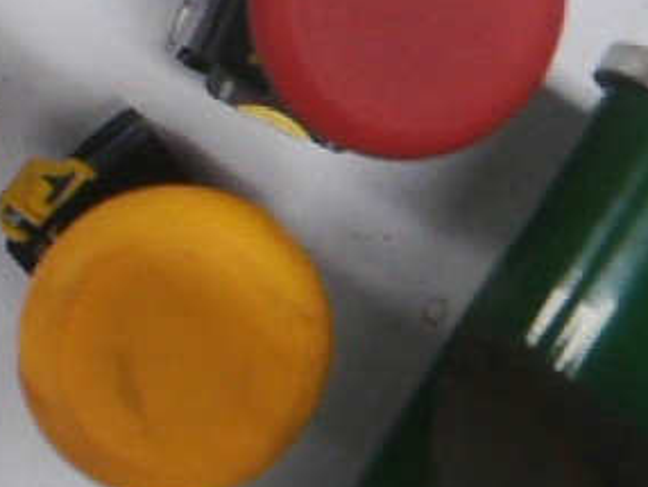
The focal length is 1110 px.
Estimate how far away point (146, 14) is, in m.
0.201
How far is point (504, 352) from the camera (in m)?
0.119
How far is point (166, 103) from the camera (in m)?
0.204
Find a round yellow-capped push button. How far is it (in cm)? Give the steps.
Location: (175, 343)
Endpoints: (21, 342), (331, 342)
Apparent span = 331 - 21 = 310 px
Physical span: about 3.8 cm
Distance from the camera = focal length * physical span / apparent span = 1110 * 3.8 / 310 = 13.6 cm
